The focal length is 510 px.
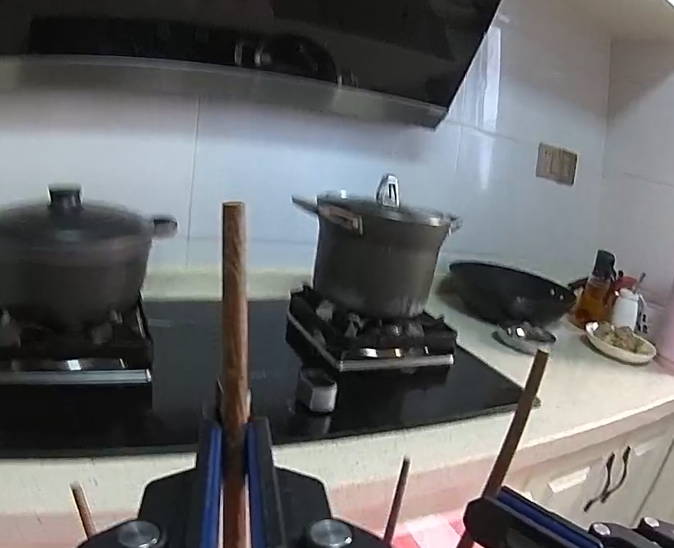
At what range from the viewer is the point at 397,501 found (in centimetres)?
28.0

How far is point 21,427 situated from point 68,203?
0.918ft

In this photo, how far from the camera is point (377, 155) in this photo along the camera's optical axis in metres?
1.074

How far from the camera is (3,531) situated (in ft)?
1.048

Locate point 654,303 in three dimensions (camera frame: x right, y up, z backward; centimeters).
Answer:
(86.0, -6.0, -117.4)

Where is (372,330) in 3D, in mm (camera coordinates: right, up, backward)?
(51, -80, -735)

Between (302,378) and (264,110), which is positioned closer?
(302,378)

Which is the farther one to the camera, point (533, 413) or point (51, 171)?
point (51, 171)

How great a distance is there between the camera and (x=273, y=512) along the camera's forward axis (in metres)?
0.086

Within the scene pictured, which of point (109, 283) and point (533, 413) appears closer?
point (109, 283)

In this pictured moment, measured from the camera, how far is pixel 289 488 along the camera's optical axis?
94 mm

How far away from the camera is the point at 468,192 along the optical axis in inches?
47.67

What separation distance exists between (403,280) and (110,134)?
56.1cm

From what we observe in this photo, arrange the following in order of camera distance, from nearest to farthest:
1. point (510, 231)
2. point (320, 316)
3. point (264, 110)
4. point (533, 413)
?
point (533, 413) < point (320, 316) < point (264, 110) < point (510, 231)

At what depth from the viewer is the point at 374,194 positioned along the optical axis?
109.6 centimetres

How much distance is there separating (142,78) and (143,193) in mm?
227

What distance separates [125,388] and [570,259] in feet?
4.392

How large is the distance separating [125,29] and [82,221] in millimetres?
331

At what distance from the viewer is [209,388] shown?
593 mm

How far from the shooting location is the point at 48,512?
0.337m

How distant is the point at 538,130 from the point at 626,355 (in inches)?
25.12

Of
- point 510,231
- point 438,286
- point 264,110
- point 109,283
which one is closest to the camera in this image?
point 109,283

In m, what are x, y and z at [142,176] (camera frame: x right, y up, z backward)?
(-0.346, 0.182, -0.865)
